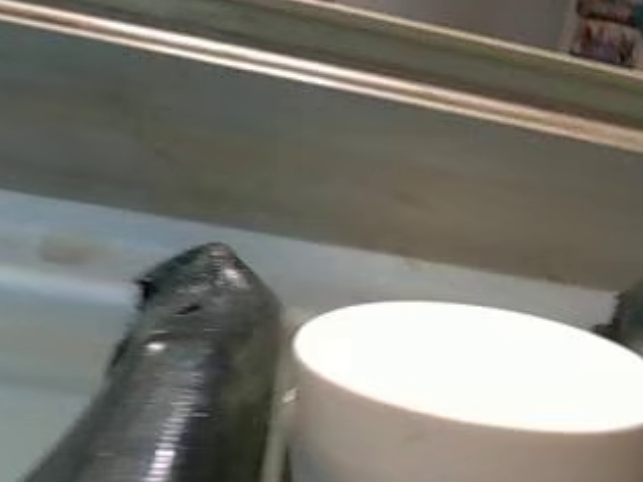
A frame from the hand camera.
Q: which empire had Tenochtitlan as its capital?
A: the Aztec Empire
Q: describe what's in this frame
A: A blurry, tilted close-up shows a bright white round-topped object beside a shiny dark tapered object, with a grey-green ledge and a pale metallic strip behind them.
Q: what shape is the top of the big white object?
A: round, seen as an oval
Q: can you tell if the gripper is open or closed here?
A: can't tell from this view
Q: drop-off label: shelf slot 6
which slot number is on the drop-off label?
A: The drop-off label says slot 6.
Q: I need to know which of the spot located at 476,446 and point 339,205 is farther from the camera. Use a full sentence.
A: As for the spot located at 476,446 and point 339,205, the farther away is point 339,205.
